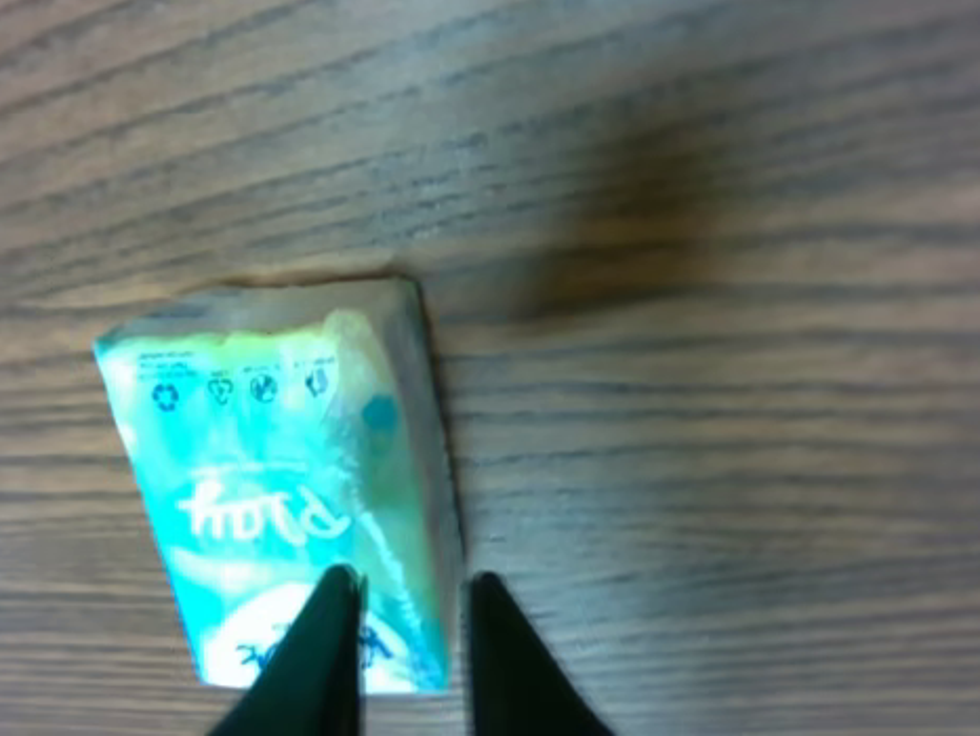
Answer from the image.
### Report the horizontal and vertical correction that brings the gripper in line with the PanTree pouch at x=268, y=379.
2.5 cm to the left and 2.5 cm up

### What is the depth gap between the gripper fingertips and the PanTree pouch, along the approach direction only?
2.0 cm

